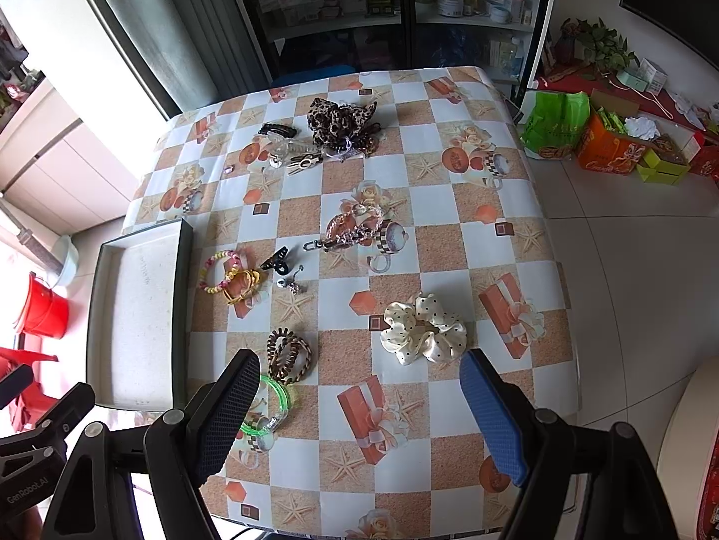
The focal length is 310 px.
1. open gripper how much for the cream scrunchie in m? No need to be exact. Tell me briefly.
That'd be about 0.07 m.
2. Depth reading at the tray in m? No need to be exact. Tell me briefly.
Somewhere near 0.41 m.
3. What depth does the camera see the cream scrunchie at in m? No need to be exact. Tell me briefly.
That's 0.32 m.
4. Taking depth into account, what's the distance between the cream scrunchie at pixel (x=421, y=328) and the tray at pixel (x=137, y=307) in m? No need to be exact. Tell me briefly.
0.44 m or so.
